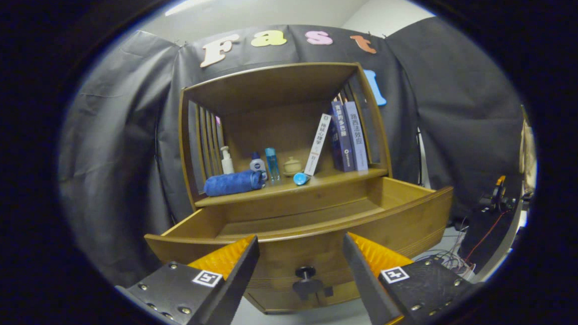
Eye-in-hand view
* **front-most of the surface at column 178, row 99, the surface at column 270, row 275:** the surface at column 270, row 275
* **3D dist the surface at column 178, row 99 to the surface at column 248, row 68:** 45.3 centimeters
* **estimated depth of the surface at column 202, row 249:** 15.7 centimeters
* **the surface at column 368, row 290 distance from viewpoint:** 5.7 centimeters
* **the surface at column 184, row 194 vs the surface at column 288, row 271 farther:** the surface at column 184, row 194
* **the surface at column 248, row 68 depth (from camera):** 80.3 centimeters
